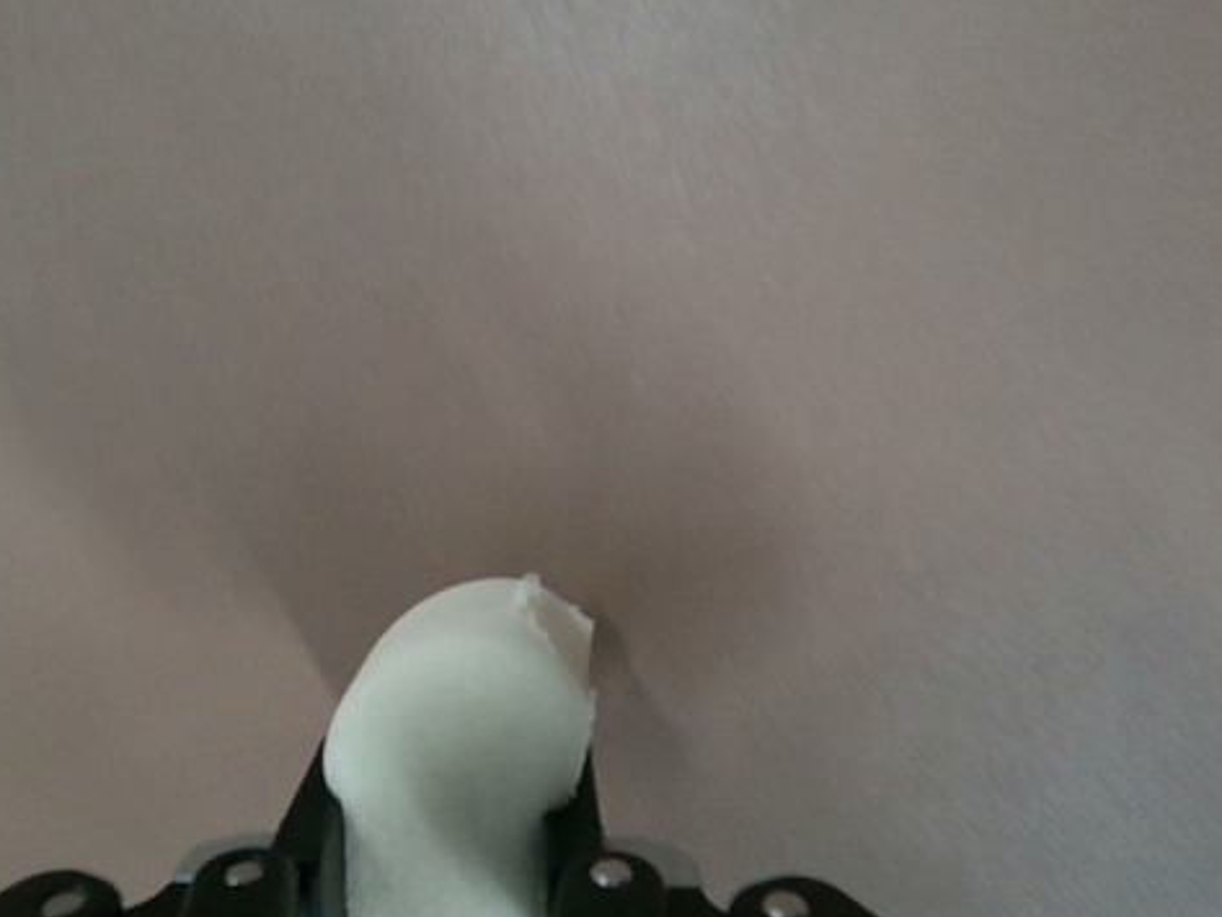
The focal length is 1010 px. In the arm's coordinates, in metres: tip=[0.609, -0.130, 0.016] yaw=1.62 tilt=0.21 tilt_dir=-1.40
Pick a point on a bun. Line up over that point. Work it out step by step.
Bun: at (458, 822)
Where the gripper would land: (451, 836)
Offset right in the picture ≈ 0.010 m
Offset up in the picture ≈ 0.018 m
Picture right, in the arm's axes = (cos(yaw), sin(yaw)) = (cos(1.62), sin(1.62)) = (-0.049, 0.999)
Picture up, in the arm's axes = (-sin(yaw), cos(yaw)) = (-0.999, -0.049)
Move = offset right · picture right + offset up · picture up = 0.010 · (-0.049, 0.999) + 0.018 · (-0.999, -0.049) = (-0.018, 0.009) m
Goal = tip + move = (0.609, -0.130) + (-0.018, 0.009) = (0.591, -0.121) m
Length of the move = √((-0.018)² + 0.009²) = 0.02012 m
Lined up before moving (within 0.02 m)? 0.02012 ≥ 0.02, so no
